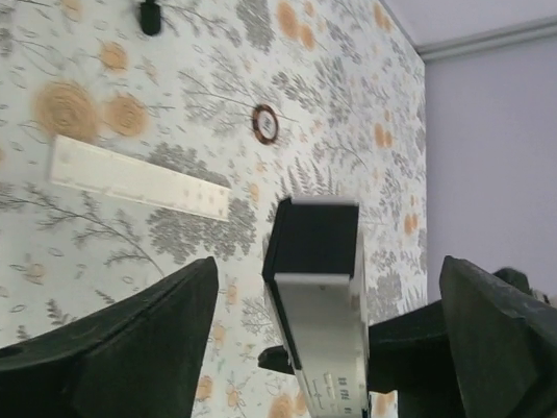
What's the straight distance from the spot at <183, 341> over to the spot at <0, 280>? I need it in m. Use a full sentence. Taking depth into account, the spot at <183, 341> and the spot at <0, 280> are 0.180m apart.
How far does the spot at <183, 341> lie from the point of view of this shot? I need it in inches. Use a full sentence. The spot at <183, 341> has a depth from the camera of 4.6in.
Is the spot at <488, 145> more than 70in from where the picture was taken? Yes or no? No
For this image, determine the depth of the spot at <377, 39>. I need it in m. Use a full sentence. In this image, the depth of the spot at <377, 39> is roughly 0.708m.
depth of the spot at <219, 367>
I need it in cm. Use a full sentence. From where the picture was taken, the spot at <219, 367> is about 37.7cm away.
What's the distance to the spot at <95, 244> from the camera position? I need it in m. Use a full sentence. From the viewpoint of this photo, the spot at <95, 244> is 0.296m away.
